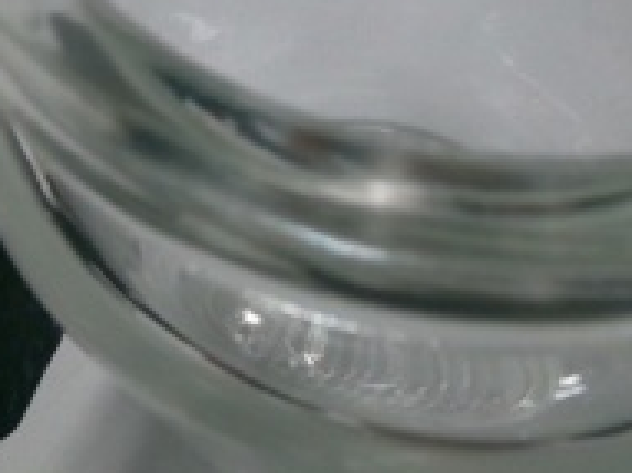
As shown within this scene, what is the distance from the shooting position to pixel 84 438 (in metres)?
0.12

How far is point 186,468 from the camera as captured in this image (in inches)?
4.69

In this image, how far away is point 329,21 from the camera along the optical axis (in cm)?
15.7

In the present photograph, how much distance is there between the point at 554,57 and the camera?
153 millimetres

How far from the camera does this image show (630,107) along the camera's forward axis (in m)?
0.14

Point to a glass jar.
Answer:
(435, 160)

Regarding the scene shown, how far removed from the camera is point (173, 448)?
12.0cm

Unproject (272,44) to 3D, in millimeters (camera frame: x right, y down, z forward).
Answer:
(-9, -41, 152)

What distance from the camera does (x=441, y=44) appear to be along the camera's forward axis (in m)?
0.15

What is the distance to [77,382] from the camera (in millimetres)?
124

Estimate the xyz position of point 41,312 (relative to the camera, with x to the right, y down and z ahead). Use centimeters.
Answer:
(-3.3, 0.9, 8.9)

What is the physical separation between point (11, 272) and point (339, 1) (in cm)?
10.3
